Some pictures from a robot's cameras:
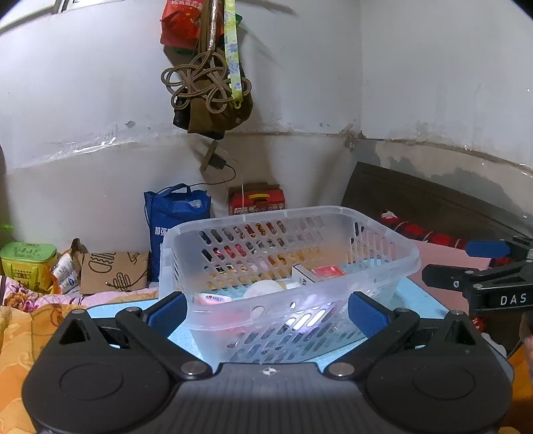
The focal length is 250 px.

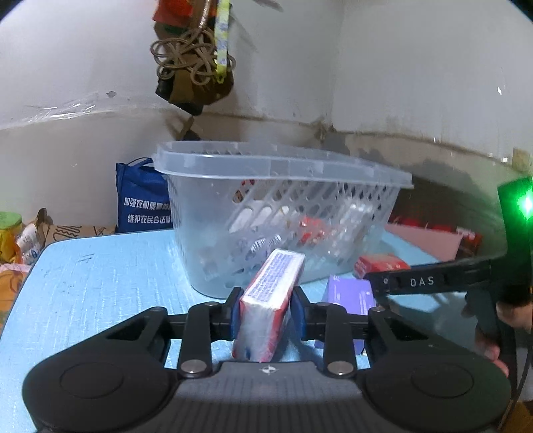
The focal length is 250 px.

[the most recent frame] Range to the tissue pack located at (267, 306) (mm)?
Roughly 125 mm from the viewpoint.
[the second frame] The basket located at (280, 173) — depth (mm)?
It's about 172 mm away.
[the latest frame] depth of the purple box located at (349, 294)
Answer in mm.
Estimated at 175 mm.
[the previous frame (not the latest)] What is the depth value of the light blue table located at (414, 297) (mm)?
Somewhere near 361 mm.
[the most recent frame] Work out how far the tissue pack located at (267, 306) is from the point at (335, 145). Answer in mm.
About 1441 mm, straight-line.
